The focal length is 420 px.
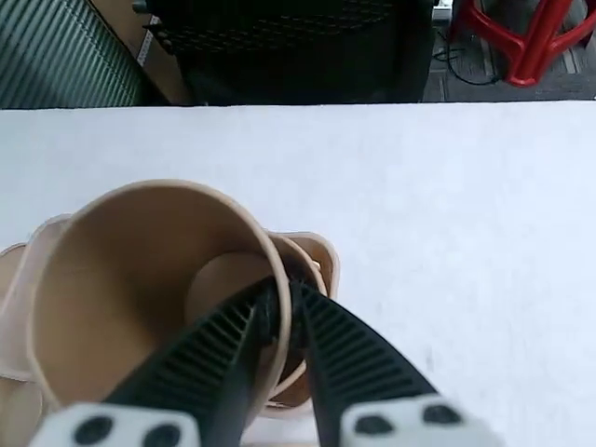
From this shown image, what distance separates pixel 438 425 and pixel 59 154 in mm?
441

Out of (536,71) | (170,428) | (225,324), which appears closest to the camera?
(170,428)

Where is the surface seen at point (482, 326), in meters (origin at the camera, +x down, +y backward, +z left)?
(0.075, -0.307, -0.129)

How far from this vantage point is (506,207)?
34.0cm

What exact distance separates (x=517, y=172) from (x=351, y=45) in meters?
0.37

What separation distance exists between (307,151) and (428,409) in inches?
12.59

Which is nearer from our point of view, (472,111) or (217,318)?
(217,318)

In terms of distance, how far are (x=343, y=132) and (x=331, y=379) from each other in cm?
31.8

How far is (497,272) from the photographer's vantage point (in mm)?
321

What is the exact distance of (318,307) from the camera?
11.7cm

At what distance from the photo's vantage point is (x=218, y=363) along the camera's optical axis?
9.3 centimetres

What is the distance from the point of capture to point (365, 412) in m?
0.08

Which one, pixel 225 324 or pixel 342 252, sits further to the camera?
pixel 342 252

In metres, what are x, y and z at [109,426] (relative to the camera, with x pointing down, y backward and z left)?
(0.035, -0.072, 0.034)

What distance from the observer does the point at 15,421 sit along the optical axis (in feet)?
1.04

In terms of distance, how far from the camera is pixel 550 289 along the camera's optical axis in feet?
1.02

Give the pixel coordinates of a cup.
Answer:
(141, 280)

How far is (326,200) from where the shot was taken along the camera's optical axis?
36.0 cm
